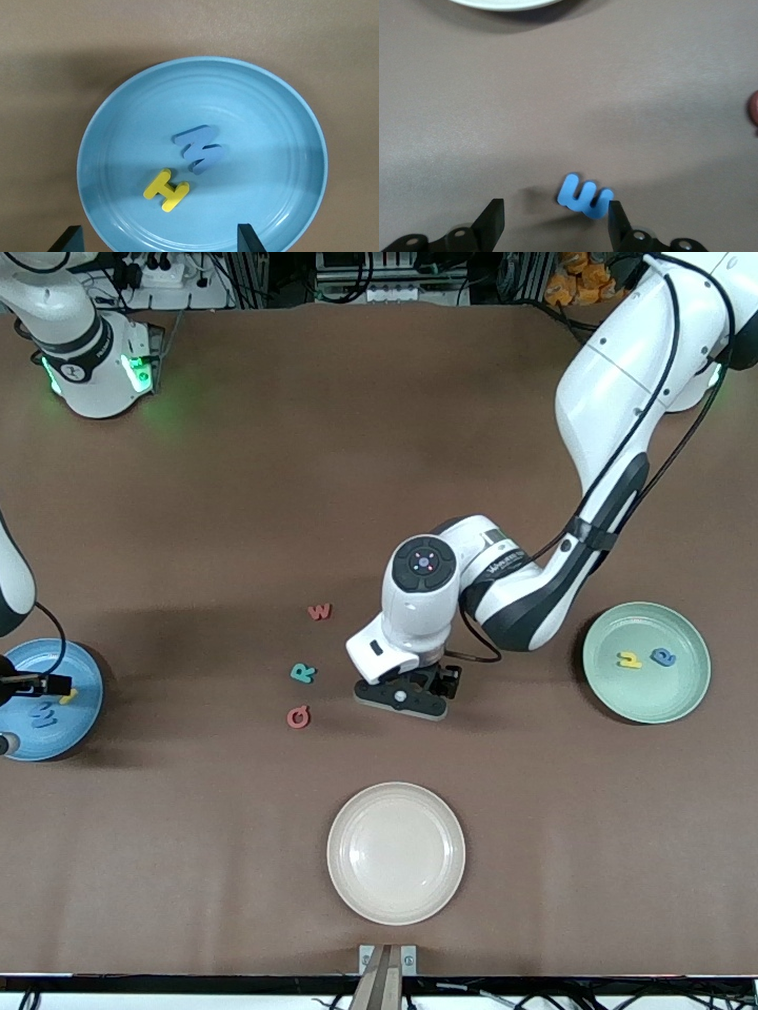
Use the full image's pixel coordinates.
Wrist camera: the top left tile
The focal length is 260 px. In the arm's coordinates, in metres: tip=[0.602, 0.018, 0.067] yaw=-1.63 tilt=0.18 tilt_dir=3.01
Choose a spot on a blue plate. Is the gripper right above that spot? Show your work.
Blue plate: pixel (115, 132)
Going straight down, the gripper lands at: (165, 182)
Gap right in the image ≈ -0.039 m
Gap up in the image ≈ 0.045 m
Image right, in the arm's axes = (cos(yaw), sin(yaw)) = (cos(-1.63), sin(-1.63)) = (-0.059, -0.998)
Image up, in the arm's axes = (-sin(yaw), cos(yaw)) = (0.998, -0.059)
Move = gap right × image right + gap up × image up = -0.039 × (-0.059, -0.998) + 0.045 × (0.998, -0.059) = (0.047, 0.036) m
Goal = tip + move = (0.602, 0.018) + (0.047, 0.036) = (0.649, 0.054) m
Length of the move = √(0.047² + 0.036²) = 0.059 m
Lined up (within 0.02 m)? 0.059 ≥ 0.02, so no
